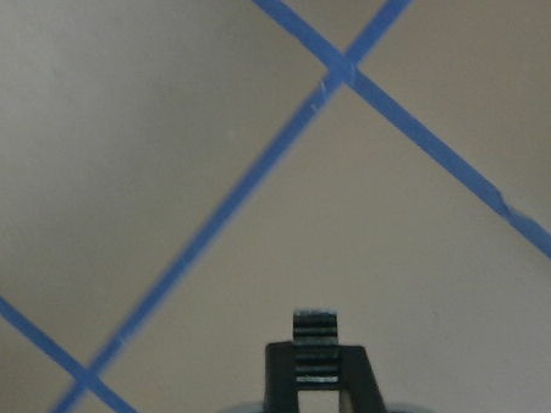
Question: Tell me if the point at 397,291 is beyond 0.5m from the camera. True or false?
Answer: False

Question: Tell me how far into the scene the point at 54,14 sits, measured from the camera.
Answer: Seen from the camera, the point at 54,14 lies at a depth of 0.311m.

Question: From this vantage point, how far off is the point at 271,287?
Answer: In this image, the depth of the point at 271,287 is roughly 0.329m.

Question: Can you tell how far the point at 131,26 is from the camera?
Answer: Measured from the camera, the point at 131,26 is 0.307m away.

